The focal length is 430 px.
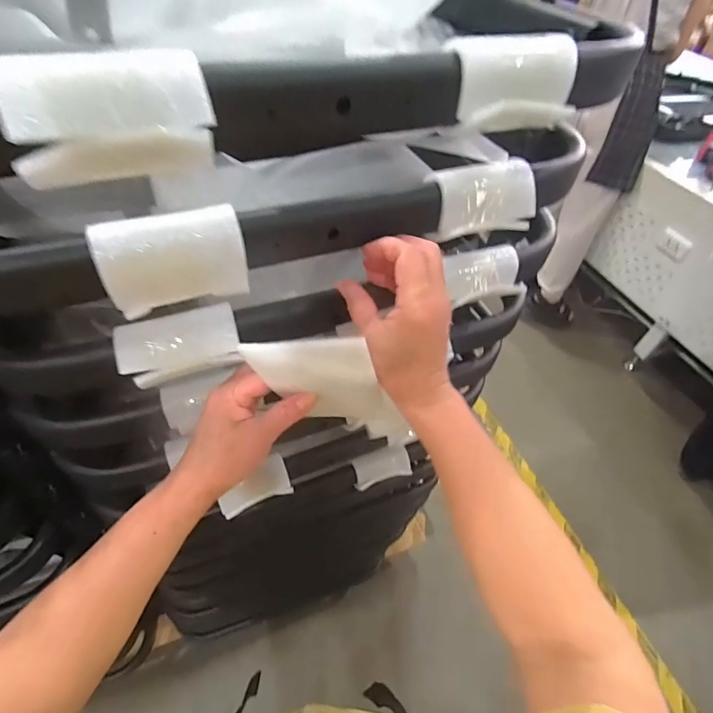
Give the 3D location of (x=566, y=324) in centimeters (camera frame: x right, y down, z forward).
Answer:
(105.6, -16.1, 214.8)

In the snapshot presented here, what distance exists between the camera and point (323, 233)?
0.287 m

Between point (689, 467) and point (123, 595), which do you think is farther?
point (689, 467)

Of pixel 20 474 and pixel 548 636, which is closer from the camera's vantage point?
pixel 548 636

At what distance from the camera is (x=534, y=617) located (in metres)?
0.273

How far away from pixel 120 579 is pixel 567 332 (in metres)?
2.265

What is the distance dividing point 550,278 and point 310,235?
6.742 ft

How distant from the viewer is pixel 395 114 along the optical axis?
9.65 inches

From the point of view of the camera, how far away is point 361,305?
309mm

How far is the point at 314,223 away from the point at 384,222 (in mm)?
55

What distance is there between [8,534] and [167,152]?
1.637 ft

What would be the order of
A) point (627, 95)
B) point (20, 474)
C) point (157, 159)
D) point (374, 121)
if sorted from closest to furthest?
point (157, 159) < point (374, 121) < point (20, 474) < point (627, 95)

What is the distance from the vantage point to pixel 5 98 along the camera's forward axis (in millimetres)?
164

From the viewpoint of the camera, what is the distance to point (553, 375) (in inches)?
89.06

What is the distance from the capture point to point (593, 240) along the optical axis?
6.273 feet

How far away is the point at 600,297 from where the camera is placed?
201.6 centimetres

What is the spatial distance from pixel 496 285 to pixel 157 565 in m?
0.353

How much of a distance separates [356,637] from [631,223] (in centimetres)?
184.5

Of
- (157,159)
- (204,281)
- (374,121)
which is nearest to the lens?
(157,159)

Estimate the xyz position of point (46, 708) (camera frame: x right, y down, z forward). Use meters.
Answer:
(-0.182, 0.206, 0.250)

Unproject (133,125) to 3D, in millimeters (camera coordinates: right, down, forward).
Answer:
(-97, -100, 185)

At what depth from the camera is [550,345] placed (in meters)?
2.234

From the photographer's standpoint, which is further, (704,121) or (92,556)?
(704,121)
